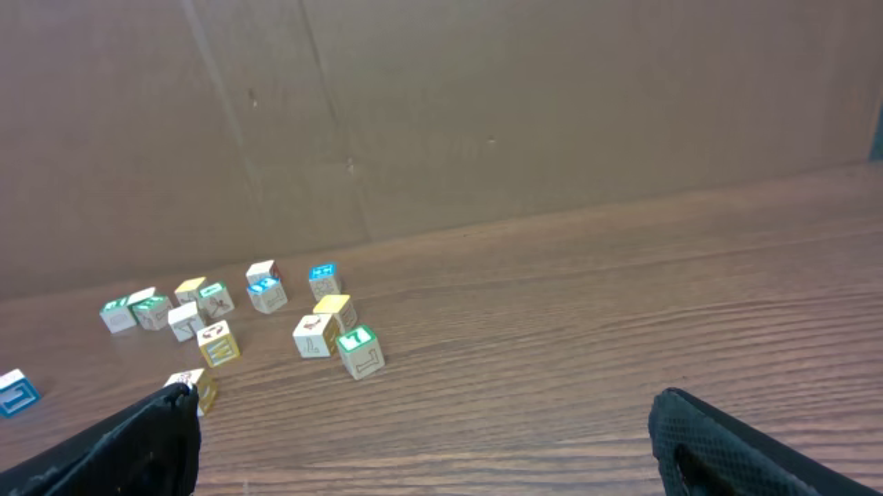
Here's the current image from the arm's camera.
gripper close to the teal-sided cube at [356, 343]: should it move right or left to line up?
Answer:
left
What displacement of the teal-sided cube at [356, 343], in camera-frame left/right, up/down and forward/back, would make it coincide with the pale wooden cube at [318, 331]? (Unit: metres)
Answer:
0.042 to the left / 0.004 up / 0.032 forward
